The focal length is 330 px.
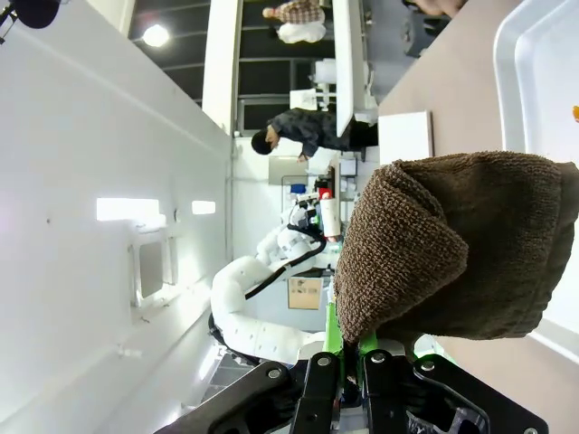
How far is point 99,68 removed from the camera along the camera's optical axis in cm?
208.3

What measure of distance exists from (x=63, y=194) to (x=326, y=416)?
224.4 cm

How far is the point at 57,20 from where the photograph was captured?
1459 mm

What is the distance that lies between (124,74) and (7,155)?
153.4 cm

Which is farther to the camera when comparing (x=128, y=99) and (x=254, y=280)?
(x=128, y=99)

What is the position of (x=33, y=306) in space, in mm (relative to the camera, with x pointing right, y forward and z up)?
(-1429, 1461, -457)

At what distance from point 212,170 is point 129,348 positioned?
3.346 m

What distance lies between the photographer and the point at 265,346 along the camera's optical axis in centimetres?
87.4

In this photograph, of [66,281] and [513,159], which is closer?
[513,159]

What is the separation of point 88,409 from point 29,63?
90.37 inches

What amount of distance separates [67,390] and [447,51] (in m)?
2.473

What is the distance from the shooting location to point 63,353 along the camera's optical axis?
167.0 centimetres

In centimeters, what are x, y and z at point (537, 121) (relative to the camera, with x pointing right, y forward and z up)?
(28.0, 27.4, 11.6)

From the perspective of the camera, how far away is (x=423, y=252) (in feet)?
0.329

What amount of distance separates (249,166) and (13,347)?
17.957 feet

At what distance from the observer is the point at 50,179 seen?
165.0 cm

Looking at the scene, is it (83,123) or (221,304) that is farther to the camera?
(83,123)

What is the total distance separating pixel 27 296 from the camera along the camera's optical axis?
141.5cm

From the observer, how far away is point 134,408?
241.5cm

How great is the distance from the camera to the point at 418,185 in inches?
4.19

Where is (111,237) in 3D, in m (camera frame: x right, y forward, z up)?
(-1.371, 2.383, -0.083)

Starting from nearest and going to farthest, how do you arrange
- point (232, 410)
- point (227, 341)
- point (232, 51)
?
point (232, 410)
point (227, 341)
point (232, 51)

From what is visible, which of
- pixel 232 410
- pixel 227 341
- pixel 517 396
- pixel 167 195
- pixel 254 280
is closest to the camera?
pixel 232 410
